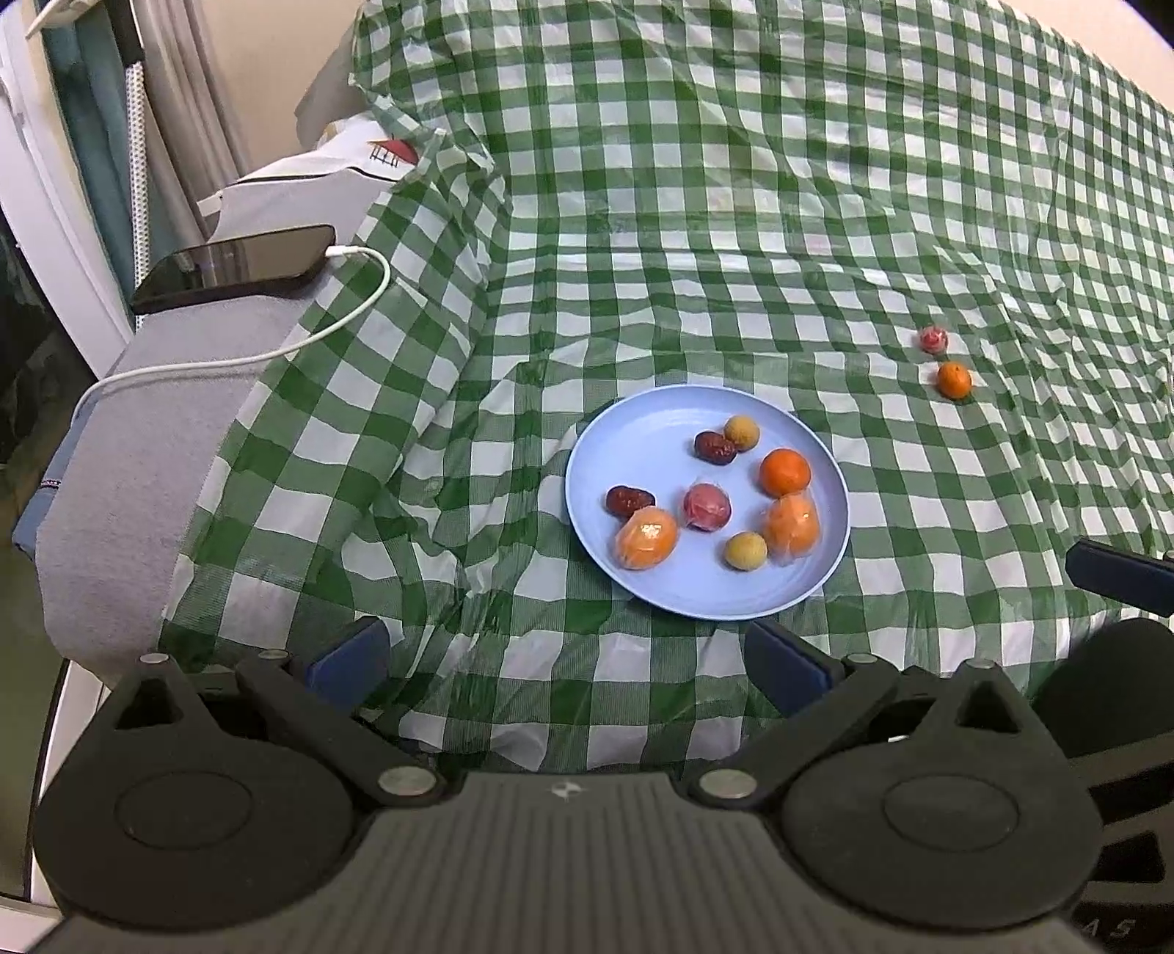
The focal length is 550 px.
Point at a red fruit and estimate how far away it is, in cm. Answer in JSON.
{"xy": [706, 508], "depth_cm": 35.0}
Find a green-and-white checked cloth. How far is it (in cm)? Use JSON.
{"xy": [739, 194], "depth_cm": 58.6}
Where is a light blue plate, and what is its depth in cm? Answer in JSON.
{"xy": [642, 442], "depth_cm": 40.9}
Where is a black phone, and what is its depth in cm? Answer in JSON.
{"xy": [275, 263], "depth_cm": 31.5}
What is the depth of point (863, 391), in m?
0.44
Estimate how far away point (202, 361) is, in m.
0.26
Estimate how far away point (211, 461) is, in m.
0.23
